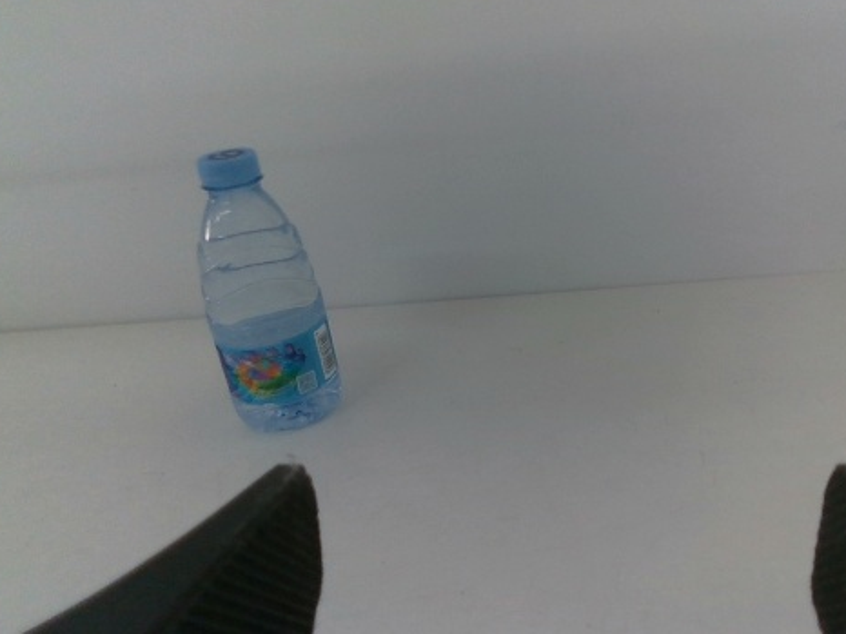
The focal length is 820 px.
Side to side, the width of the bottle at column 260, row 287 is about 0.064m.
The range from the camera to the bottle at column 260, row 287 is 0.473m.
From one end to the other, the bottle at column 260, row 287 is roughly 0.168m.
